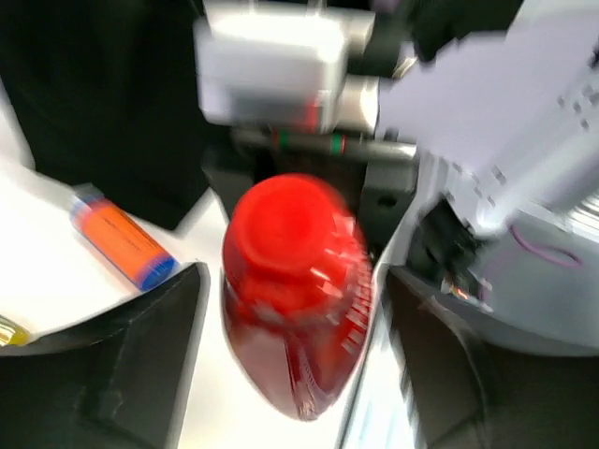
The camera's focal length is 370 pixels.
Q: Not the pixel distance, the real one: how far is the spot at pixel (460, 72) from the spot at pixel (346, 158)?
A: Around 598mm.
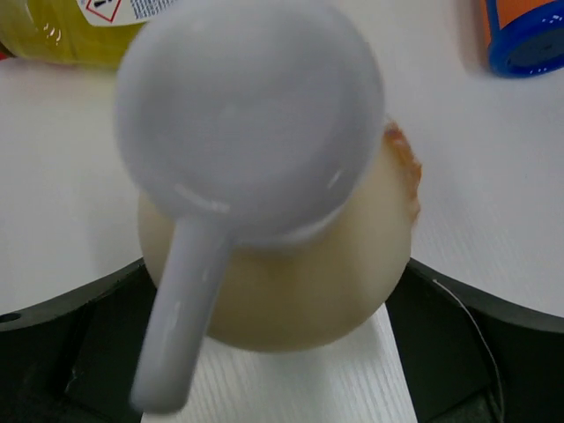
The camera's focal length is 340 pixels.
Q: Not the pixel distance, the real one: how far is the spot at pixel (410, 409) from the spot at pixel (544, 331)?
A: Around 145mm.
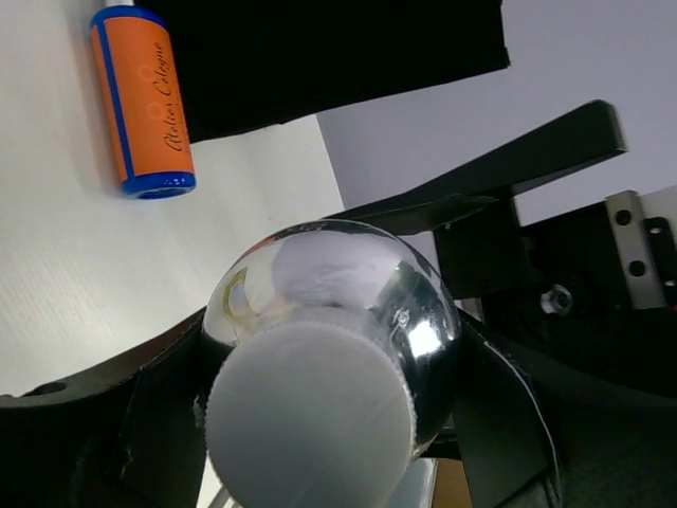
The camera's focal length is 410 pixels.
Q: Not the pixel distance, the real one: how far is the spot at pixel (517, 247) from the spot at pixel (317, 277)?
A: Around 122mm.
